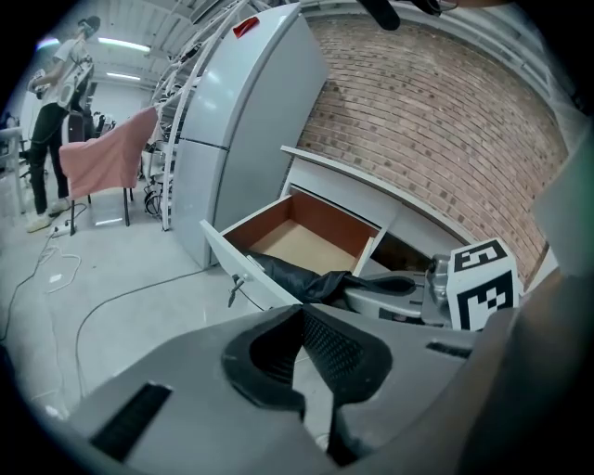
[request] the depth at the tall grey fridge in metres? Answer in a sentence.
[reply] The tall grey fridge appears at a camera distance of 0.466 m.
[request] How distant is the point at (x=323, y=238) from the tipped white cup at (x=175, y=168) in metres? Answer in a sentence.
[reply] I can't spot any tipped white cup.
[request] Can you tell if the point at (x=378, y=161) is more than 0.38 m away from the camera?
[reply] Yep.
